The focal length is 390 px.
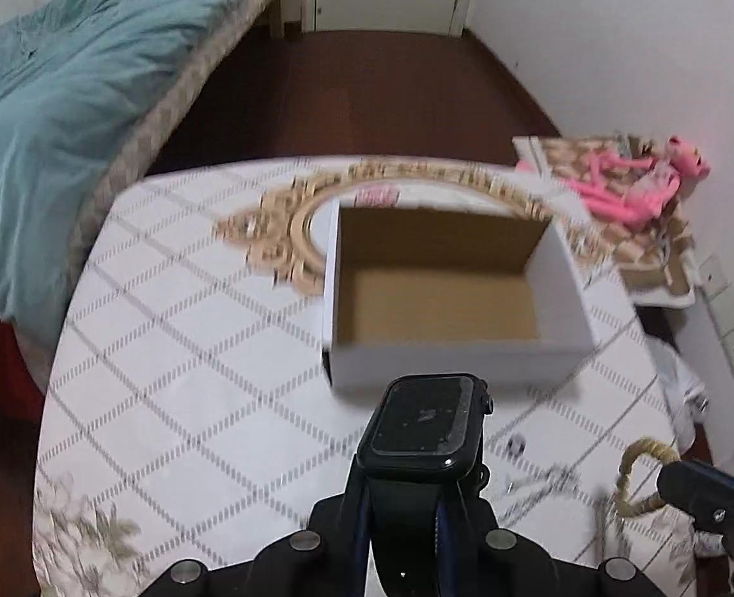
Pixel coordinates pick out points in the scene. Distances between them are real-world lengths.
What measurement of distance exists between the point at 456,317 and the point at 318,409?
0.133 m

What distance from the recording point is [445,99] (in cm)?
142.7

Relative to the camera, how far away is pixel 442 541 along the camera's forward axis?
74 millimetres

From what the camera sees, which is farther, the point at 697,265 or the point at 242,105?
the point at 242,105

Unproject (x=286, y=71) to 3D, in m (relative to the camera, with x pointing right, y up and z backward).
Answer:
(-0.375, 1.042, -1.544)

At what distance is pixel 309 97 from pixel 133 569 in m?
1.544

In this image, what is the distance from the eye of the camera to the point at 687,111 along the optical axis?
2.034ft

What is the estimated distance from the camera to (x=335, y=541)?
7.0 cm

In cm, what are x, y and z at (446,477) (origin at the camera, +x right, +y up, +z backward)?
(1.9, -4.3, -8.7)

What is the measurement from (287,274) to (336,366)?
116mm

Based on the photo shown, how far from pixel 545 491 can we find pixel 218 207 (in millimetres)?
392

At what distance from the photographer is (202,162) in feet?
3.748

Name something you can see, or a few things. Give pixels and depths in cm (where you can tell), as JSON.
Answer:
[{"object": "open white cardboard box", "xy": [447, 286], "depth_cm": 32.8}, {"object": "bracelet", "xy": [639, 478]}, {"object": "teal blanket", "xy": [13, 139]}, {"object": "black smartwatch", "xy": [425, 424], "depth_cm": 9.9}, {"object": "gold-framed mirror", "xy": [294, 222]}, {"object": "white patterned table", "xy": [192, 376], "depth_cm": 27.6}]

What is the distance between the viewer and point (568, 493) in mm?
234

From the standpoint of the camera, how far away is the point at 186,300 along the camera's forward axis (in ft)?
1.031

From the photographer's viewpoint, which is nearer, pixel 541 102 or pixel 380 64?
pixel 541 102

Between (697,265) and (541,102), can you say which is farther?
(541,102)

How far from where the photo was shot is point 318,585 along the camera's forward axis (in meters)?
0.060
